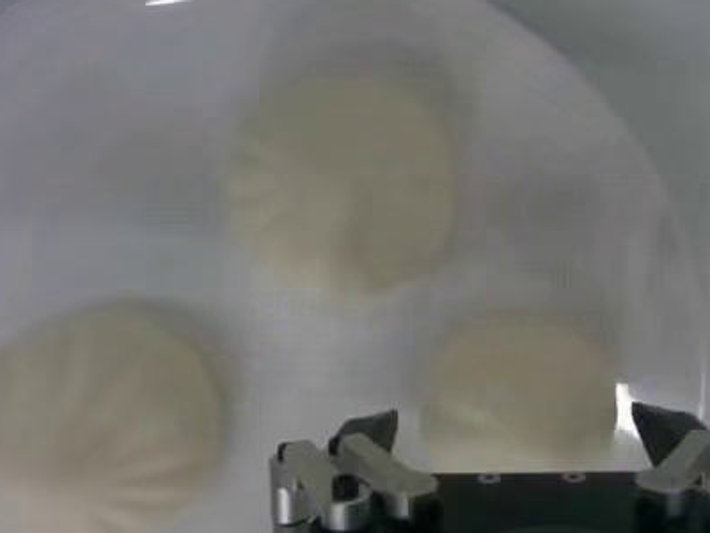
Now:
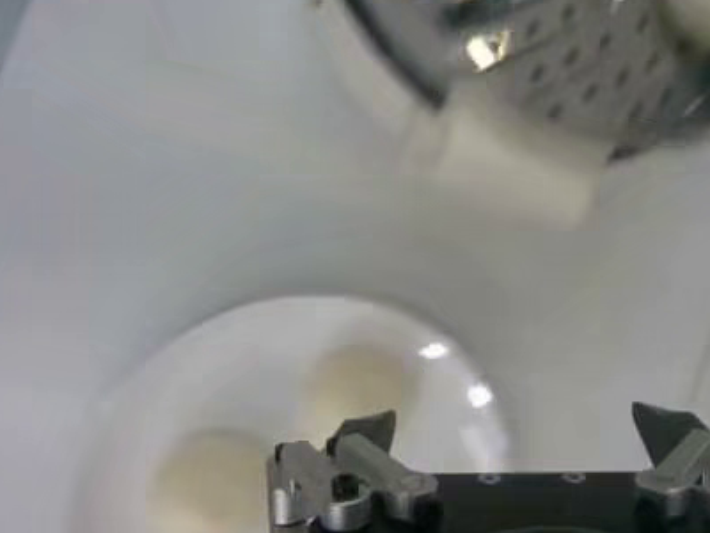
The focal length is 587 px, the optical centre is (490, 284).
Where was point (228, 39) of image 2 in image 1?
out of view
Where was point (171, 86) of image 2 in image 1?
out of view
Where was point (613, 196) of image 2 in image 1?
out of view
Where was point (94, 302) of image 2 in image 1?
out of view
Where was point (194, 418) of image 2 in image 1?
[65, 261]
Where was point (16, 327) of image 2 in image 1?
out of view
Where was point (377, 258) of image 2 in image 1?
out of view
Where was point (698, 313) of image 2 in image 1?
out of view
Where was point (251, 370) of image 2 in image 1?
[139, 130]
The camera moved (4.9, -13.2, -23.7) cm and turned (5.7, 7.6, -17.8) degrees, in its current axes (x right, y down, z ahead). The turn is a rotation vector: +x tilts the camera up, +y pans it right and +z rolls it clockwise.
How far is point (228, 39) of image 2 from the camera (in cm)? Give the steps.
Same point in image 1: out of view, so can't triangulate
Depth ≈ 40.3 cm
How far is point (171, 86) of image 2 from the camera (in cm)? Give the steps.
Same point in image 1: out of view, so can't triangulate
Depth ≈ 39.4 cm
